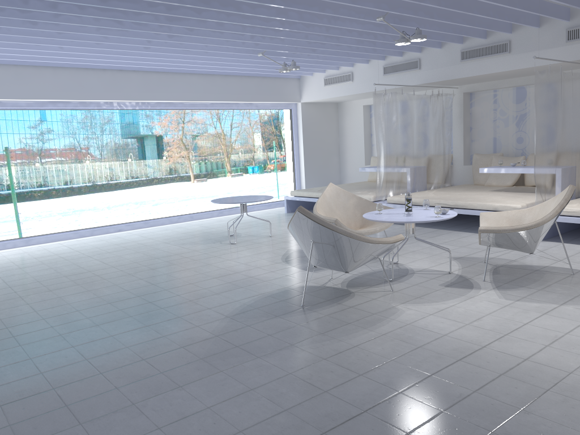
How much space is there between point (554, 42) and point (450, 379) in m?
5.16

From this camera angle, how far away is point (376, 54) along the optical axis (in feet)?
24.4

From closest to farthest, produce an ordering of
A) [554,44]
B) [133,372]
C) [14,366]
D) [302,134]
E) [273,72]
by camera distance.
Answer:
[133,372]
[14,366]
[554,44]
[273,72]
[302,134]

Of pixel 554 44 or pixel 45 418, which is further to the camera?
pixel 554 44

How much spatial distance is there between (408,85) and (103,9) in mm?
4471

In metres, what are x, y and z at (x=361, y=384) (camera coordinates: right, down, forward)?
(0.36, 0.84, 2.53)

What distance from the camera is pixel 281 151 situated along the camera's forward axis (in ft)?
38.7

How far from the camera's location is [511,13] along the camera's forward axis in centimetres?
572

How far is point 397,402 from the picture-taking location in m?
2.33

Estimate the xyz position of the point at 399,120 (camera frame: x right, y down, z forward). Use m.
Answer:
(1.58, -1.41, 7.29)

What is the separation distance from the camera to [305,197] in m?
8.49

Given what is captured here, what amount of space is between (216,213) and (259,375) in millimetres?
6423

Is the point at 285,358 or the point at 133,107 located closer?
the point at 285,358

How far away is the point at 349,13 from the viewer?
5.10m

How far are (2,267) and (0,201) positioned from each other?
9.93 ft

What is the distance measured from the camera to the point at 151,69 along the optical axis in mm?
7812

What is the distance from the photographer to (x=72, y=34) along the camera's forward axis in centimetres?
543

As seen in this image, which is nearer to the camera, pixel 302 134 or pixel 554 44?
pixel 554 44

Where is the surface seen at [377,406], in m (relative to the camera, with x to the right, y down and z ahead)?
(0.40, 0.87, 2.31)

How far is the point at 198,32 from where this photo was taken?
559cm

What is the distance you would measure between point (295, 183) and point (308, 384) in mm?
7658

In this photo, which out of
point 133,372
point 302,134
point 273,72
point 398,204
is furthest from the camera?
point 302,134

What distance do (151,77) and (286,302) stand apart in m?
5.32
